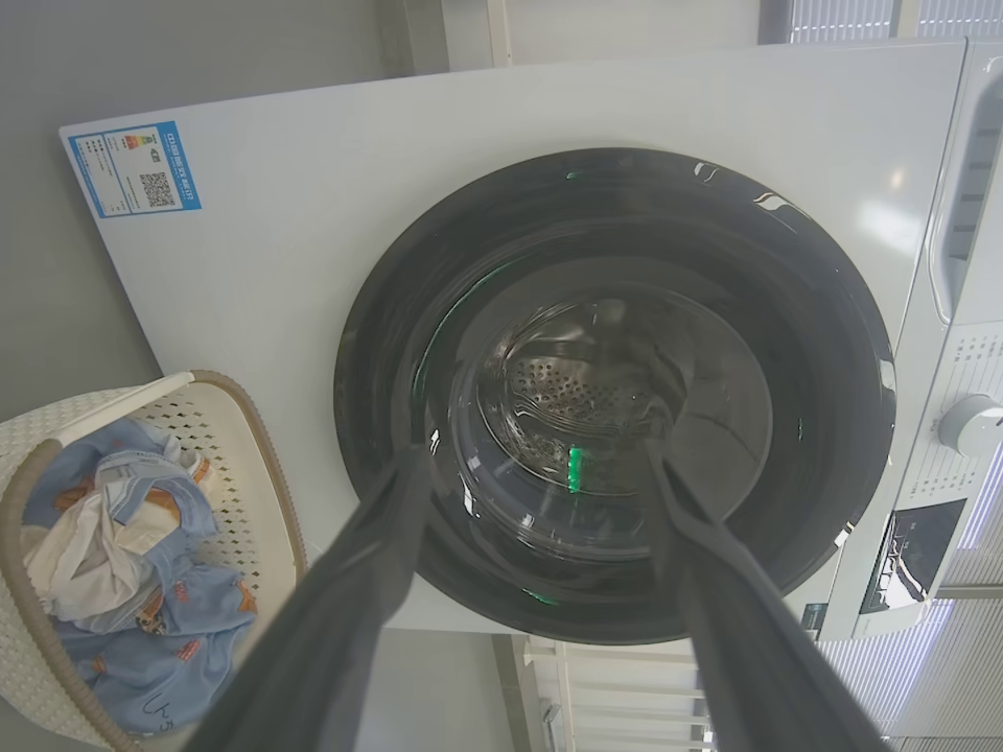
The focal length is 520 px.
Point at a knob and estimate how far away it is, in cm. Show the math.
Position in the image: (973, 423)
Edge pixels: (957, 453), (990, 397)
Size in pixels = √((990 − 957)² + (453 − 397)²) = 65 px
Real size ≈ 5.3 cm
Depth = focal length × real size / size in pixels = 520 × 5.3 / 65 = 42.4 cm
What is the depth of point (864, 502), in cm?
42.5
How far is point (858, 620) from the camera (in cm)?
53.8
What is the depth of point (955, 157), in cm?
33.6
